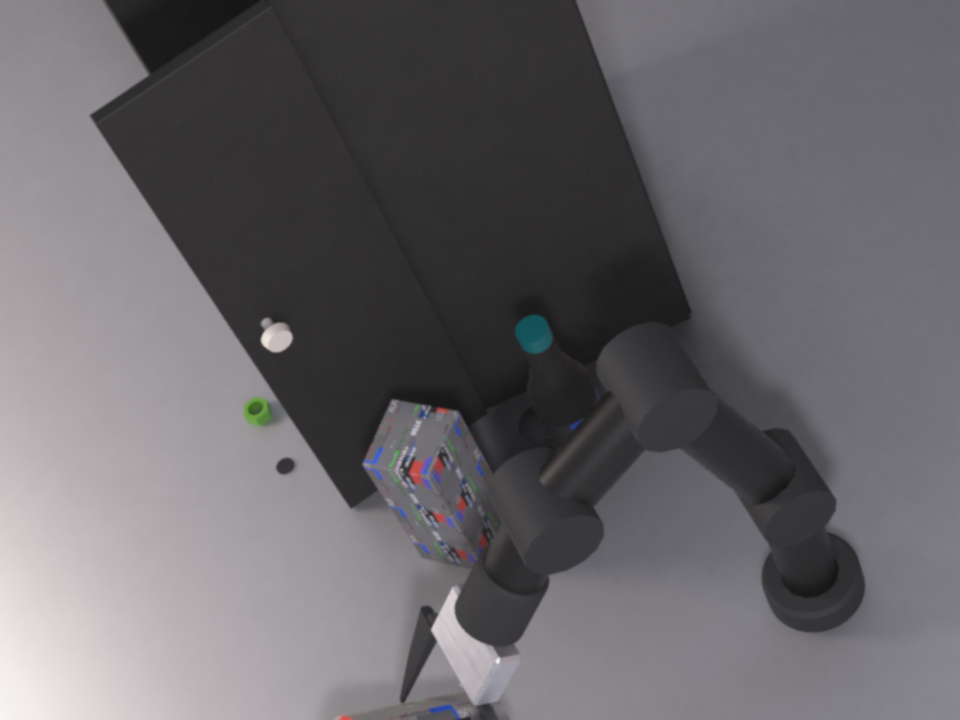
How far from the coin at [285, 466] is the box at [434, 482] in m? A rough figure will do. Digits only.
0.3
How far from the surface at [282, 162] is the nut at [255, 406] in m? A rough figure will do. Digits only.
0.5
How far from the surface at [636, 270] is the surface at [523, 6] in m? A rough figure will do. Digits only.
0.4
